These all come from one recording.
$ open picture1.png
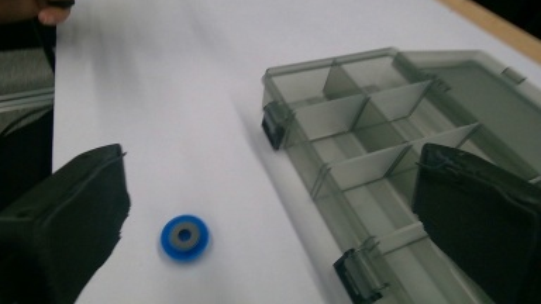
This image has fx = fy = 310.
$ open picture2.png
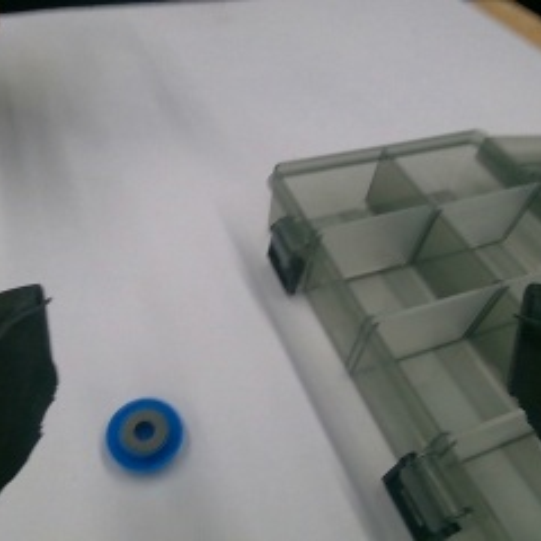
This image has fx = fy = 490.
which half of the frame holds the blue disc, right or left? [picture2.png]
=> left
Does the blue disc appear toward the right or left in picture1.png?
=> left
